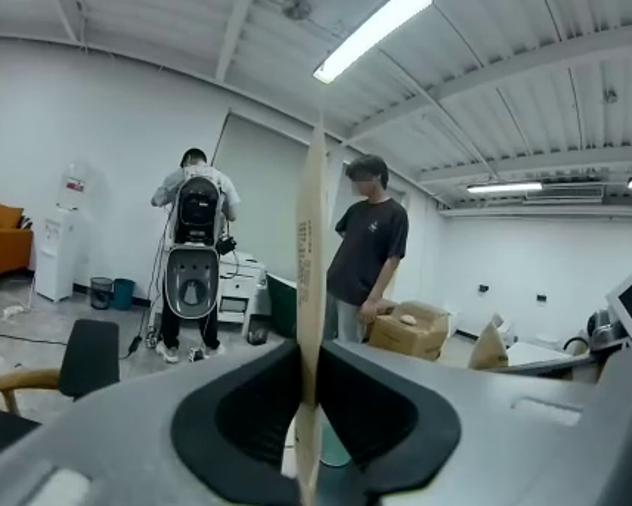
Compute the depth of point x=458, y=55 in camera coordinates.
1: 1.95 m
2: 1.31 m
3: 2.89 m
4: 0.88 m
2
the depth at point x=145, y=154?
1: 1.97 m
2: 0.52 m
3: 1.01 m
4: 0.26 m
1
the camera and point x=399, y=193 less than 1.9 m apart?
1: Yes
2: No
2
Find the depth of point x=173, y=139.
1: 1.49 m
2: 3.00 m
3: 2.11 m
3
